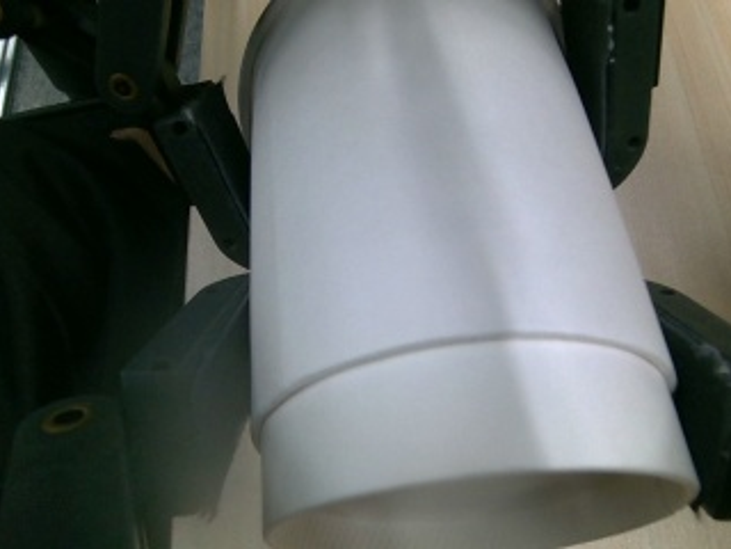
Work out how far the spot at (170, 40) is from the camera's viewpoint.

The depth is 9.0 cm.

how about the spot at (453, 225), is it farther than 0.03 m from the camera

yep

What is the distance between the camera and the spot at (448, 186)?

Looks like 6.2 cm.

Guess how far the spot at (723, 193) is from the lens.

I'd say 16.7 cm.

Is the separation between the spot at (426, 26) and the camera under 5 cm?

nope

